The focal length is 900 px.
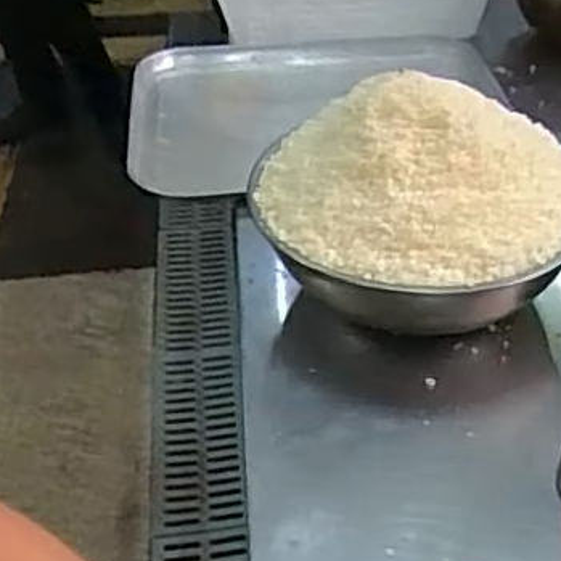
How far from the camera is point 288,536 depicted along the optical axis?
669 mm

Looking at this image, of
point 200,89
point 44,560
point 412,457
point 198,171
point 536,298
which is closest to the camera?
point 44,560

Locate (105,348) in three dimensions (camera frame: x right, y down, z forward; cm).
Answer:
(-41.2, 16.2, 219.2)

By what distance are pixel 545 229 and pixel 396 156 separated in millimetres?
137

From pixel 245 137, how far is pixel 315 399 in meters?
0.54

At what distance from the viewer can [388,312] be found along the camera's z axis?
0.76 meters

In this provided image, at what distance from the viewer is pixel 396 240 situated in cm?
72.2

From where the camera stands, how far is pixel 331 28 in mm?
1360

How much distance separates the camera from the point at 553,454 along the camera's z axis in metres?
0.69

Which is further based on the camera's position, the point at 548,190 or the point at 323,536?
the point at 548,190

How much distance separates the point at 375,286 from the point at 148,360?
1.45 m

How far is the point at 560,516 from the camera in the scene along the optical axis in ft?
2.11

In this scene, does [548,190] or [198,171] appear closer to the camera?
[548,190]

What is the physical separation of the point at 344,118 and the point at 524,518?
372 mm

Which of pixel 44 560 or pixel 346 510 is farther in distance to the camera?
pixel 346 510

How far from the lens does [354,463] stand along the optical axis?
71.7cm

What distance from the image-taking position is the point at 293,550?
660mm

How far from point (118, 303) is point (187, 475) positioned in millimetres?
653

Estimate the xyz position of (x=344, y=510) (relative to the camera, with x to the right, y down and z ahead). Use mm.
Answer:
(49, 176, 681)

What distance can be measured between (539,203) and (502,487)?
0.24 metres

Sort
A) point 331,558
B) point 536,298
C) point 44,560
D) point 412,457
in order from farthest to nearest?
point 536,298 → point 412,457 → point 331,558 → point 44,560

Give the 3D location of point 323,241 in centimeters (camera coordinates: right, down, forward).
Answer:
(3.6, -3.1, 74.3)

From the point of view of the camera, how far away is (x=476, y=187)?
730 mm
